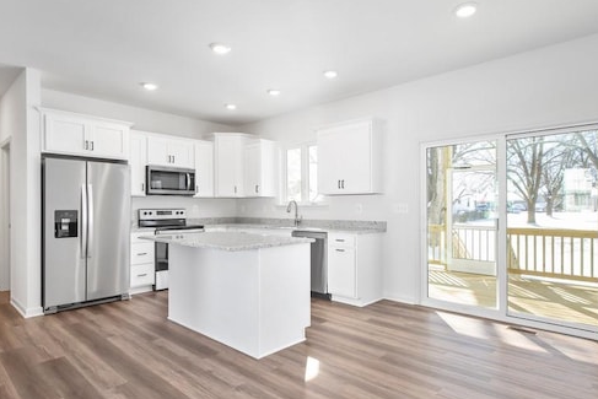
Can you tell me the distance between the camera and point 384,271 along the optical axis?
4.72m

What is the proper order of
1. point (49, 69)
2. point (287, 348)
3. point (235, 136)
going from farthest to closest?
point (235, 136), point (49, 69), point (287, 348)

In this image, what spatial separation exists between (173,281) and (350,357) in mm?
2056

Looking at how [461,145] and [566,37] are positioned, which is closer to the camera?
[566,37]

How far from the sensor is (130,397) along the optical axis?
2.33 metres

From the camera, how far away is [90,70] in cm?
414

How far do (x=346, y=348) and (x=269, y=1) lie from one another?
2.82 m

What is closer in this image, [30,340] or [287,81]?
[30,340]

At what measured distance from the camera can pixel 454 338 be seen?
3.27 meters

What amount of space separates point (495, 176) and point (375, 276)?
1.83m

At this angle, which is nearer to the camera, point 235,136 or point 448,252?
point 448,252

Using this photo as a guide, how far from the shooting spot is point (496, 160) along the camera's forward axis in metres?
3.84

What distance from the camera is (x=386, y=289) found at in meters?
4.71

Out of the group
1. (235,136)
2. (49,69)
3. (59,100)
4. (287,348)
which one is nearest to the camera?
(287,348)

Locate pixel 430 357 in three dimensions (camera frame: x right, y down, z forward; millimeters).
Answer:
(1051, 1264, 2854)

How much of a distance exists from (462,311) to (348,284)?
132cm

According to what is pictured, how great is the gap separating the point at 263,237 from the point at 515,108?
2836mm

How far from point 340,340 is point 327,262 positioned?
4.84 ft

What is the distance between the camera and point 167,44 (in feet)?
11.3

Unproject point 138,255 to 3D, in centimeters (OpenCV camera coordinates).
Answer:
(-219, 78, 504)

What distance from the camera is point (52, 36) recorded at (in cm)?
330

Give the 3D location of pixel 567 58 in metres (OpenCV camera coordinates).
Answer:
(2.49, -1.30, 3.32)

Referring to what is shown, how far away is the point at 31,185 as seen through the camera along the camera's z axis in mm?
4138
